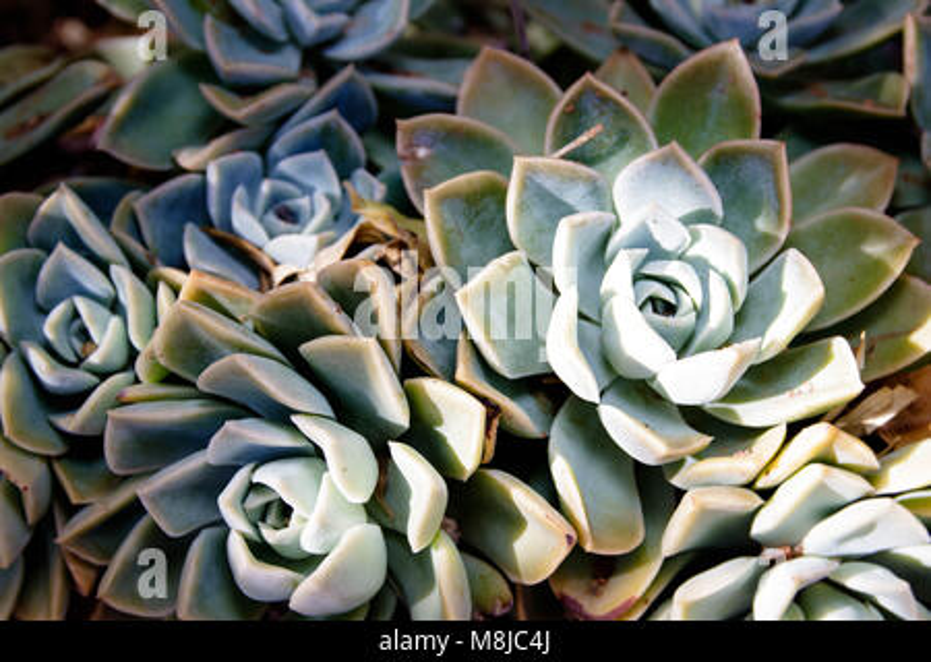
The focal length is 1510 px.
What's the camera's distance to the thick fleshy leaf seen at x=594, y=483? 39.4 cm
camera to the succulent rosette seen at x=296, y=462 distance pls 38.3 cm
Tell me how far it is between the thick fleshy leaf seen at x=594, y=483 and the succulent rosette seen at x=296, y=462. 7.7 cm
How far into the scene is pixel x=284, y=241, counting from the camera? 42.9 cm
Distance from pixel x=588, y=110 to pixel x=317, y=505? 13.2 cm
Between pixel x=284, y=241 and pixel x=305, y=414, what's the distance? 6.5 cm
